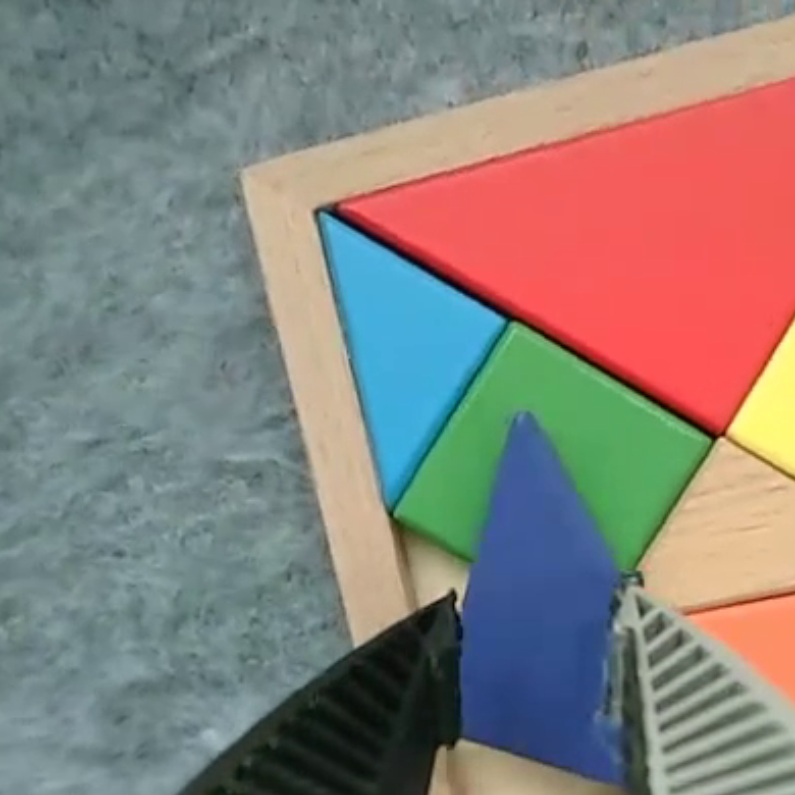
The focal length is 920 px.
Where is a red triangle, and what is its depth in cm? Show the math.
Location: (675, 227)
Edge pixels: (644, 119), (727, 420)
Size in the image = √((727 − 644)² + (420 − 119)²) = 312 px
Physical size ≈ 4.7 cm
Distance = focal length × physical size ÷ size in the image = 920 × 4.7 ÷ 312 = 13.9 cm
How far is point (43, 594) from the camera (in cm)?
15.4
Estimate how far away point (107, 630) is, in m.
0.152
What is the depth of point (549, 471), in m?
0.133
